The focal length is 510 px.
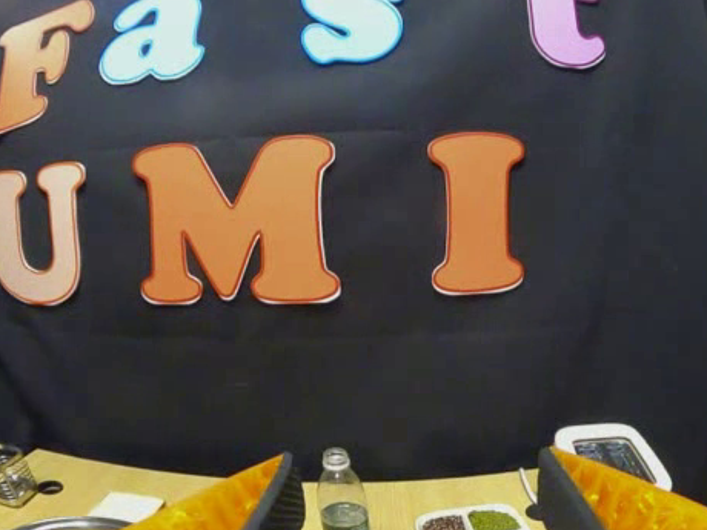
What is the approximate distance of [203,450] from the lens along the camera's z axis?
819 millimetres

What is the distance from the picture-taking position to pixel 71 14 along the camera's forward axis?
2.487 ft

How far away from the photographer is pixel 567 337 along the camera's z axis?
0.798 metres

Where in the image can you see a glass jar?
[5,473]

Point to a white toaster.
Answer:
(607, 449)

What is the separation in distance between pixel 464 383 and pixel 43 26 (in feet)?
3.755

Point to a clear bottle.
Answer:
[345, 510]

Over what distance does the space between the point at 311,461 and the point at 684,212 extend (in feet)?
2.862

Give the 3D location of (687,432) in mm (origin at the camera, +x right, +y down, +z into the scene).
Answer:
(697, 421, 816)

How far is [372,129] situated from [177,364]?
0.563 metres

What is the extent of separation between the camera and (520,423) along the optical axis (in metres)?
0.810

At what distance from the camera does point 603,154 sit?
773 millimetres

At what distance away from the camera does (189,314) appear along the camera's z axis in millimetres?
801

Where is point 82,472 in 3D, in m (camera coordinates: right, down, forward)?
(-0.523, 0.443, 0.752)

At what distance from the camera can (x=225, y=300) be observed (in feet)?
2.616

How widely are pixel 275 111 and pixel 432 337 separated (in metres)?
0.500

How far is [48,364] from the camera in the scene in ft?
2.682
